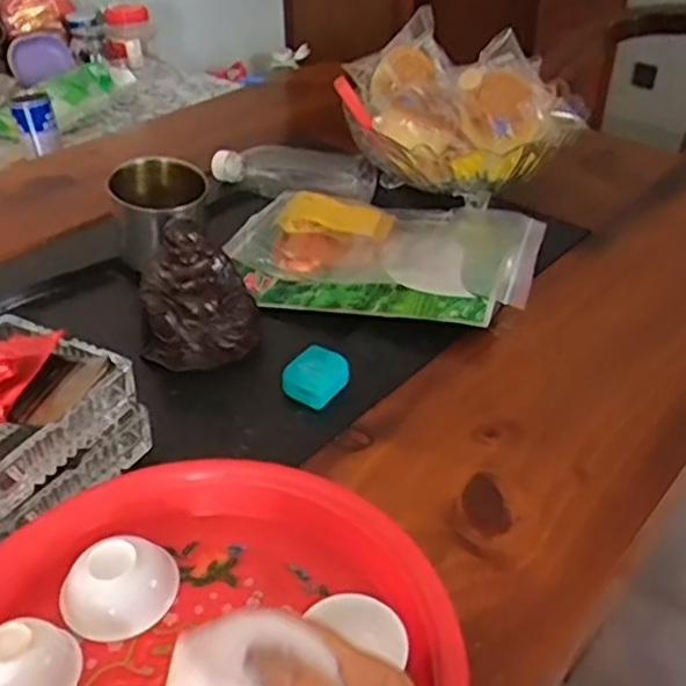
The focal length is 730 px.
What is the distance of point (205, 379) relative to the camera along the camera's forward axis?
566mm

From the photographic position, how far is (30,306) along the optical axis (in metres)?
0.65

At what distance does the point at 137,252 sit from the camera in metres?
0.68

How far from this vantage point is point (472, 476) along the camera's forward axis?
0.46m

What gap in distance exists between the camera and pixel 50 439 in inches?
16.98

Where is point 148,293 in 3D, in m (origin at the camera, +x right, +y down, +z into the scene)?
(-0.151, -0.038, 0.569)

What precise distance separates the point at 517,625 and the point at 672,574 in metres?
1.01

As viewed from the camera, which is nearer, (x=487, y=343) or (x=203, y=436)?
(x=203, y=436)

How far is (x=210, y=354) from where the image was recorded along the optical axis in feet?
1.87

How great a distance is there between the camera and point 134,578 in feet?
1.28

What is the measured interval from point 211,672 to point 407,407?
33.4 cm

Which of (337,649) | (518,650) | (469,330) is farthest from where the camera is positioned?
(469,330)

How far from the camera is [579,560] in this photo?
0.41m

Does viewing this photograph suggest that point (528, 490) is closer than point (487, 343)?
Yes

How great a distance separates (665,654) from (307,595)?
98.4 centimetres

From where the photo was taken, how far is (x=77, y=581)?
1.266 feet

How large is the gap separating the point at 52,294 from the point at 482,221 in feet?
1.32

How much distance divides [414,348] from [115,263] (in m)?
0.30

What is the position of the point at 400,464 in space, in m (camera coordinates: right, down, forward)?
(0.037, 0.078, 0.474)

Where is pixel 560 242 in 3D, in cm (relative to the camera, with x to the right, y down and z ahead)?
(22.1, -10.2, 74.7)

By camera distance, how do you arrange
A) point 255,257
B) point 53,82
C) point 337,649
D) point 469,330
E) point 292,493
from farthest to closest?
point 53,82, point 255,257, point 469,330, point 292,493, point 337,649

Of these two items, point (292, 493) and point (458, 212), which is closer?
point (292, 493)

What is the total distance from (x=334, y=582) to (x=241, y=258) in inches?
13.11
